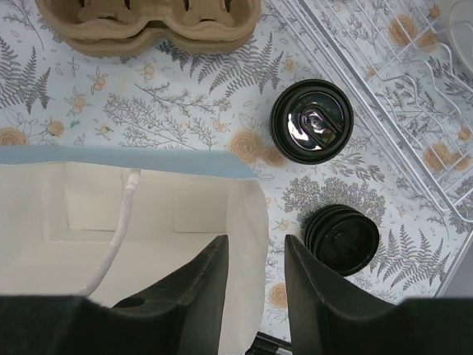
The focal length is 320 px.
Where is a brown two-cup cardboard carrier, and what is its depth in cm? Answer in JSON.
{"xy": [98, 28], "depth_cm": 33.6}
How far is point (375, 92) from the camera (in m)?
0.444
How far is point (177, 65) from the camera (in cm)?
40.5
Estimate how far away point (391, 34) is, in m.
0.434
